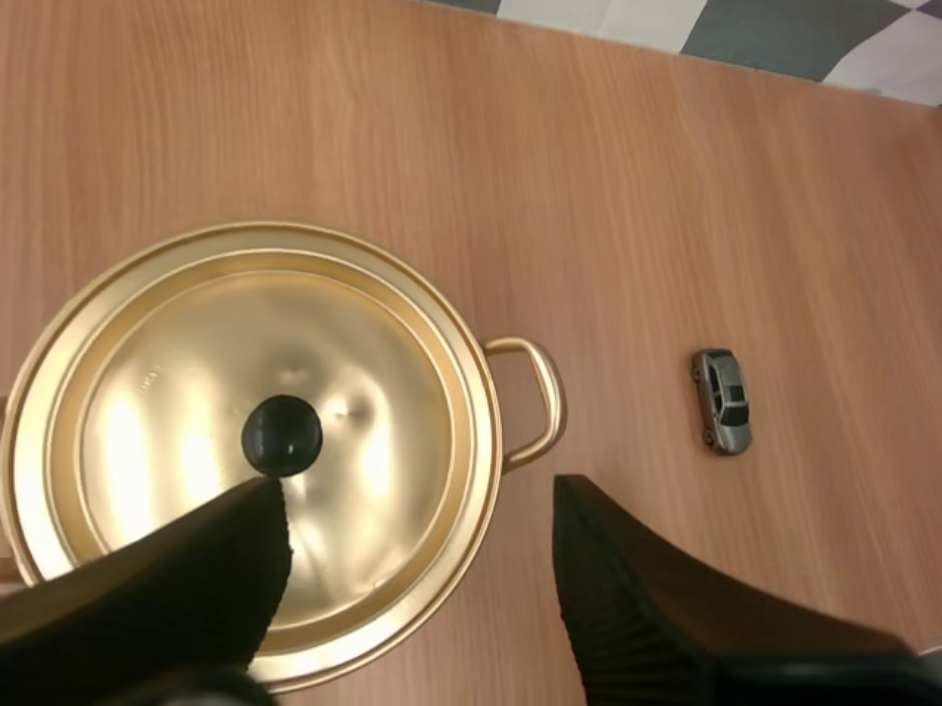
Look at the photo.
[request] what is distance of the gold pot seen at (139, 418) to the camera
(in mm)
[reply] 202 mm
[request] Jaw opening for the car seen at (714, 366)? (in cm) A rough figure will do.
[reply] 3 cm
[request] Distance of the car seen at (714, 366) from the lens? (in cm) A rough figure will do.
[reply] 35 cm
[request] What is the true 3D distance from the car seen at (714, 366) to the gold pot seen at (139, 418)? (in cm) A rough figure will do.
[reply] 30 cm
